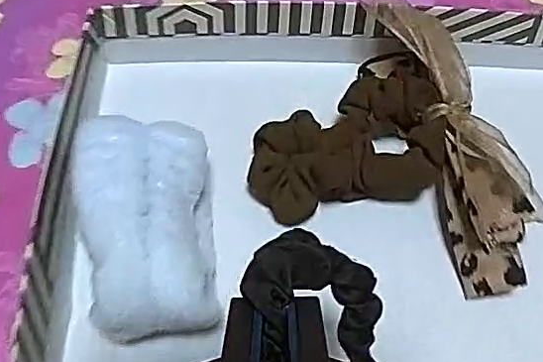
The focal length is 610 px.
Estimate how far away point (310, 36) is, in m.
0.283
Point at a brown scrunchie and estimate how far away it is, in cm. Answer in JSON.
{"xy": [301, 167], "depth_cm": 23.3}
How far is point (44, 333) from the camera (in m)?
0.185
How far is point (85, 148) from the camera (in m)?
0.201
